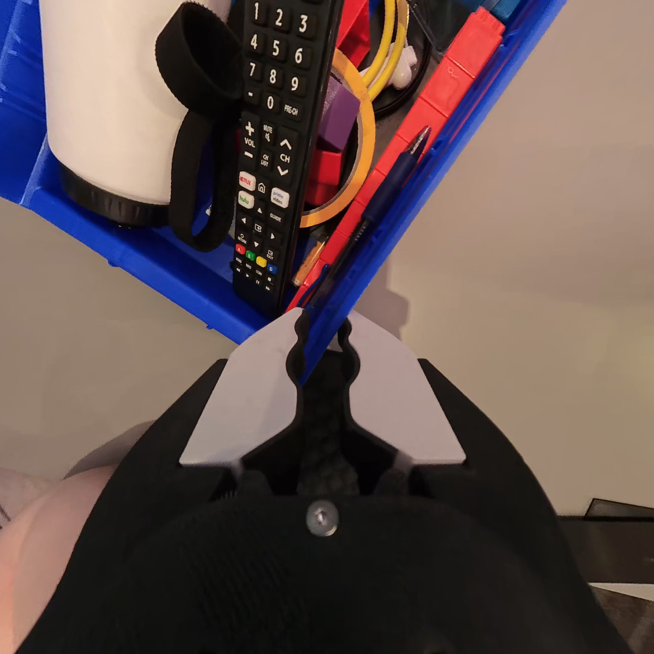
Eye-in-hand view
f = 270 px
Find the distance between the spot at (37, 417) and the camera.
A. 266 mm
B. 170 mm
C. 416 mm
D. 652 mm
A
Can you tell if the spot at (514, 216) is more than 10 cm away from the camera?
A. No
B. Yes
B
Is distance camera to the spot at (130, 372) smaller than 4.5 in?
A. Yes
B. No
B
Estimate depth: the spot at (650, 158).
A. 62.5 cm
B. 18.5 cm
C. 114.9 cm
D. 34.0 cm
B
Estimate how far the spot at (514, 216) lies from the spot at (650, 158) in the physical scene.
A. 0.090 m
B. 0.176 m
A
